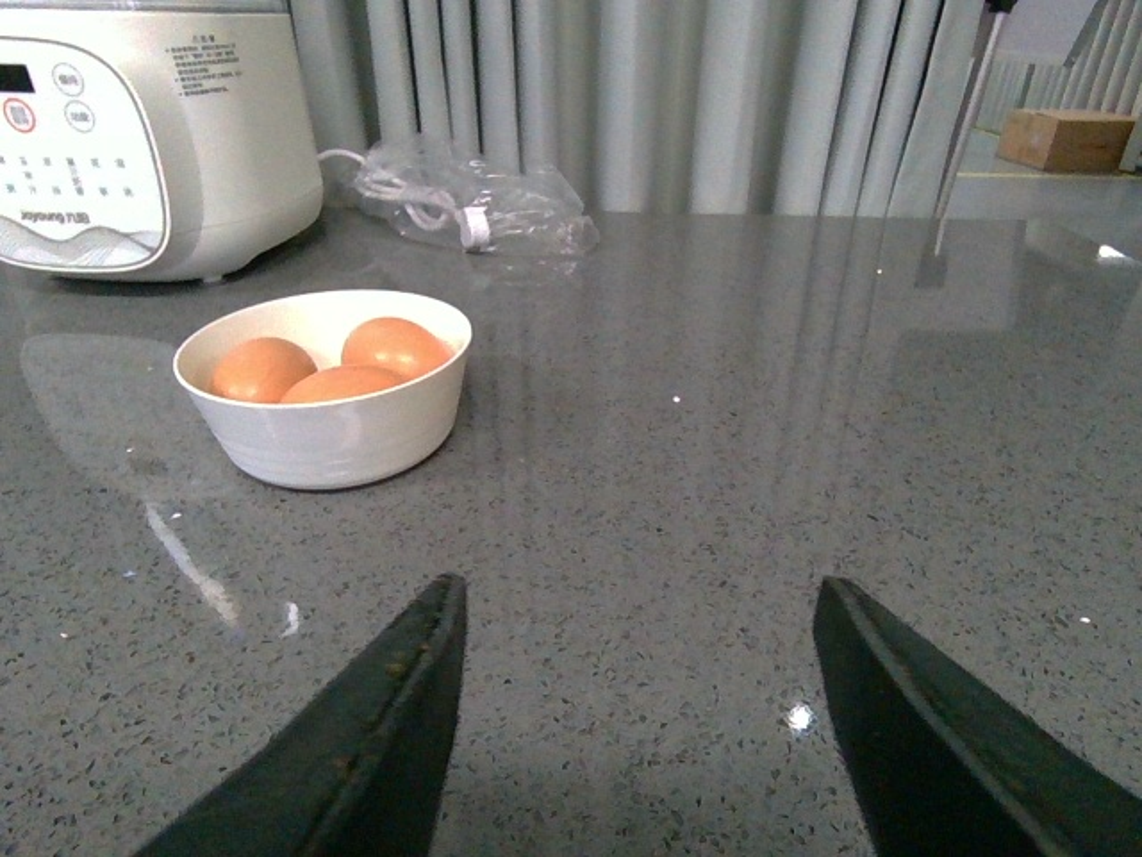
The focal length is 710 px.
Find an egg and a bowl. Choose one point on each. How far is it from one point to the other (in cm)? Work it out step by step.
Egg: at (259, 366), depth ≈ 28.8 cm
Bowl: at (350, 441), depth ≈ 26.4 cm
Offset across the image ≈ 5.4 cm
Depth offset = 28.8 - 26.4 = 2.4 cm
Total distance = sqrt(offset across the image^2 + depth offset^2) = sqrt(5.4^2 + 2.4^2) = 5.9 cm
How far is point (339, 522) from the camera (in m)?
0.27
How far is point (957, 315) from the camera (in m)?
0.46
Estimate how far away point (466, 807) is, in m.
0.17
